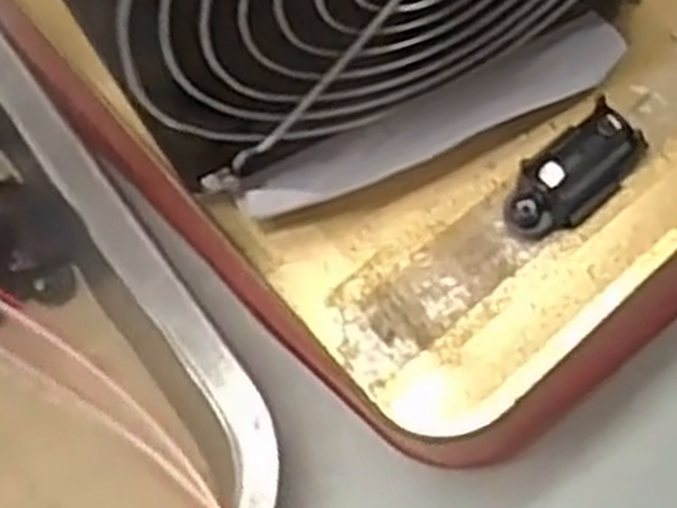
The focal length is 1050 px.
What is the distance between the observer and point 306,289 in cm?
24.0

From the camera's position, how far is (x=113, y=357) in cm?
30.4

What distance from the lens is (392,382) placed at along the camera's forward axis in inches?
9.13

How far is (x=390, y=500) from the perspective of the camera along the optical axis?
28.5 centimetres

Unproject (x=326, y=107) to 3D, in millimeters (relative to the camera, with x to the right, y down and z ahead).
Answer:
(-2, -31, 225)

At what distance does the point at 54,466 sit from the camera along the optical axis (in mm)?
294

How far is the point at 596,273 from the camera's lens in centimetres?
23.0

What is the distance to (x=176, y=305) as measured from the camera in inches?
11.34

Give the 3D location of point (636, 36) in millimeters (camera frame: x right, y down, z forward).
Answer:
(74, -54, 250)

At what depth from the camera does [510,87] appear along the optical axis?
250 mm

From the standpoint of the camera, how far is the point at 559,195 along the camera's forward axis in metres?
0.227

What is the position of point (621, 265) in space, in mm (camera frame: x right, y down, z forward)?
(63, 3, 229)
